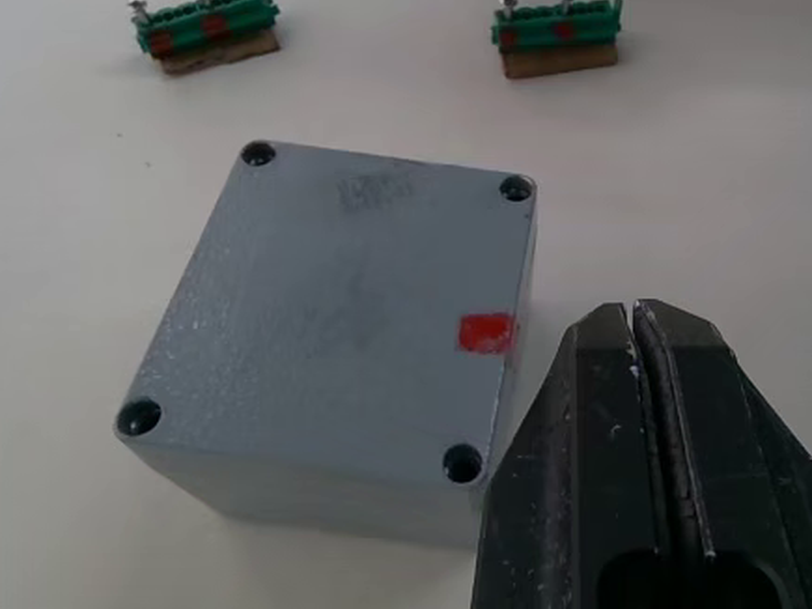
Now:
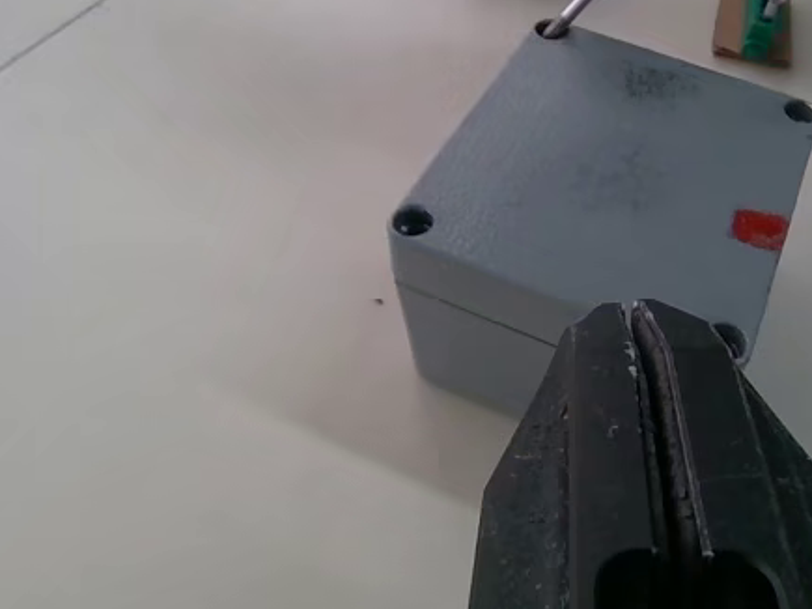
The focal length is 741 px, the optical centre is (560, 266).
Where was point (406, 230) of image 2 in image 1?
[135, 428]
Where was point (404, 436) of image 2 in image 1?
[224, 588]
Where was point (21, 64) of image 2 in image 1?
out of view
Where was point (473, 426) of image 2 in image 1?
[290, 551]
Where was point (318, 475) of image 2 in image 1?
out of view
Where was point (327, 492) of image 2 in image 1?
out of view
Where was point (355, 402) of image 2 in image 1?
[164, 573]
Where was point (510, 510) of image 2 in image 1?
on the gripper
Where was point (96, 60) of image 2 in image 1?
out of view
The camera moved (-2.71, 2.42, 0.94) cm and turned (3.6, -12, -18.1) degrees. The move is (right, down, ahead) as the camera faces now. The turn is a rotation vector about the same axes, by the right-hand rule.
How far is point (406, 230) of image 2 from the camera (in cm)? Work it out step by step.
Same point in image 1: (135, 428)
Lens distortion: small
With the camera's turn undone = (135, 428) rotated by (-3.6, 12, 18.1) degrees = (284, 353)
Parallax in y = 353 − 230 = 123 px
Pixels from centre = 353 − 266 = 87 px
Depth = (focal length × move down − pixels from centre × move ahead) ÷ parallax = (741 × 2.42 − 87 × 0.94) ÷ 123 = (1793.22 − 81.78) ÷ 123 = 1711.44 ÷ 123 = 13.9 cm
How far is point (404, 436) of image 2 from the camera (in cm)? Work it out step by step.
Same point in image 1: (224, 588)
Lens distortion: small
With the camera's turn undone = (224, 588) rotated by (-3.6, 12, 18.1) degrees = (306, 524)
Parallax in x = 306 − 404 = -98 px
Pixels from centre = 306 − 560 = -254 px
Depth = (focal length × move right − pixels from centre × move ahead) ÷ parallax = (741 × (-2.71) − (-254) × 0.94) ÷ (-98) = (-2008.11 − (-238.76)) ÷ (-98) = -1769.35 ÷ (-98) = 18.1 cm
